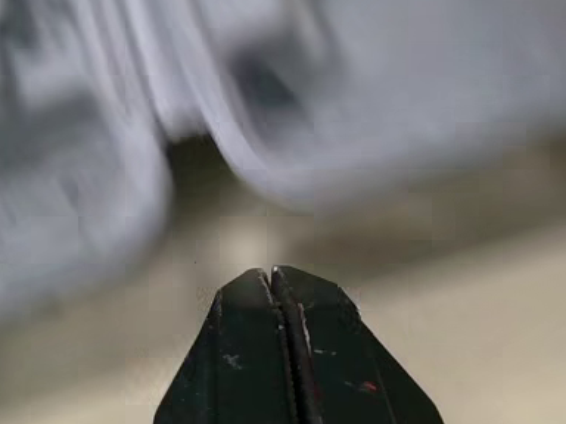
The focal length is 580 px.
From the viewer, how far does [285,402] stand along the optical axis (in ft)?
0.208

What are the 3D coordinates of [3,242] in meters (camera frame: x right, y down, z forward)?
(-0.048, 0.005, 0.094)

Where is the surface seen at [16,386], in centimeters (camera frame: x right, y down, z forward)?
(-4.9, 3.2, 10.1)

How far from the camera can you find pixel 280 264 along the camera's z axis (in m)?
0.105

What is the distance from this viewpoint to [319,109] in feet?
0.361

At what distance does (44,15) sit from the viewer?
0.338ft

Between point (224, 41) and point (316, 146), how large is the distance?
2.6 centimetres

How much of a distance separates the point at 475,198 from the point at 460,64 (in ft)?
0.083

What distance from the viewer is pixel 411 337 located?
104 millimetres

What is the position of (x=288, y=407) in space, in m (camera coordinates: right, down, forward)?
(0.001, 0.021, 0.063)

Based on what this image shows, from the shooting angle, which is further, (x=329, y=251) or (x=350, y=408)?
(x=329, y=251)

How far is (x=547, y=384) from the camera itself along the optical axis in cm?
10.1

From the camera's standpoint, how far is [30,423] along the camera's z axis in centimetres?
9.9

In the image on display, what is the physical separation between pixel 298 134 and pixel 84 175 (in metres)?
0.039

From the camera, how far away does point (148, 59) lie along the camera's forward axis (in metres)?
0.101

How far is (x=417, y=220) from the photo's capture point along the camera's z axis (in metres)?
0.109

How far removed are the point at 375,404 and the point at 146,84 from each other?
65 millimetres

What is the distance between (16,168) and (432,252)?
78mm

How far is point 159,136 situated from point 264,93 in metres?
0.024

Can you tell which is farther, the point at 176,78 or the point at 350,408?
the point at 176,78

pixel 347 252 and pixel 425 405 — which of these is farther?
pixel 347 252
